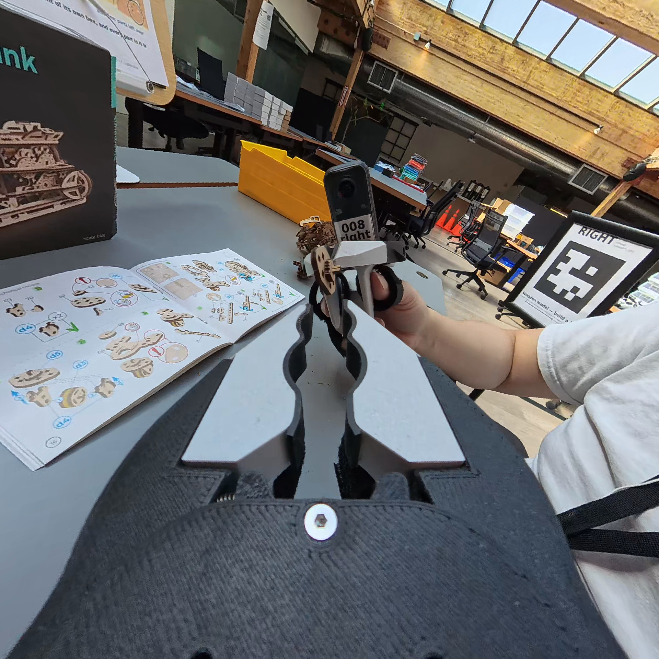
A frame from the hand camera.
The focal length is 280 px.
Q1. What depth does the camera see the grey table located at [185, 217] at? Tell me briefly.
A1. Estimated at 17.3 inches.

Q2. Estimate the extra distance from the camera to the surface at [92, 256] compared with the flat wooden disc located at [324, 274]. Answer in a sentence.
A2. The gap is 5.8 inches.

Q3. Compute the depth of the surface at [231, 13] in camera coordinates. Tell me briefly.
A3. 187.1 inches from the camera.

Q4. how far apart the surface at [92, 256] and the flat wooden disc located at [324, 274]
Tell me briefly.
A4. Around 11.3 inches, point to point.

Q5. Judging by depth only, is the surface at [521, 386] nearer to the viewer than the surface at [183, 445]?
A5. No

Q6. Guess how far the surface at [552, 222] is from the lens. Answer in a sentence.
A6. That's 195.3 inches.

